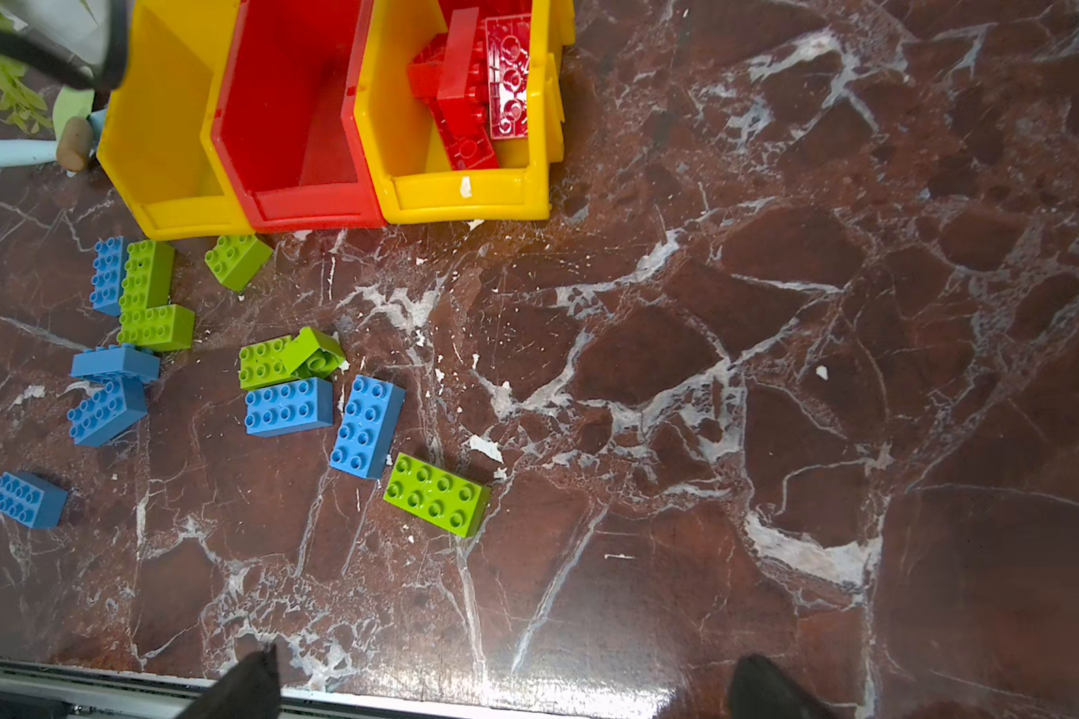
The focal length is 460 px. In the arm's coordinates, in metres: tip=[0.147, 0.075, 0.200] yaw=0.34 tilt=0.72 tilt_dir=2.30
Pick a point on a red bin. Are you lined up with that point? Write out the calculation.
Red bin: at (294, 106)
Going straight down, the gripper lands at: (596, 565)
Gap right in the image ~ -0.232 m
Gap up in the image ~ 0.344 m
Image right, in the arm's axes = (cos(yaw), sin(yaw)) = (cos(0.34), sin(0.34)) = (0.943, 0.333)
Image up, in the arm's axes = (-sin(yaw), cos(yaw)) = (-0.333, 0.943)
Move = gap right * image right + gap up * image up = -0.232 * (0.943, 0.333) + 0.344 * (-0.333, 0.943) = (-0.333, 0.247) m
New position = tip + move = (0.147, 0.075) + (-0.333, 0.247) = (-0.186, 0.322) m
Length of the move = sqrt((-0.333)**2 + 0.247**2) = 0.415 m
Lined up (within 0.02 m)? 0.415 >= 0.02, so no
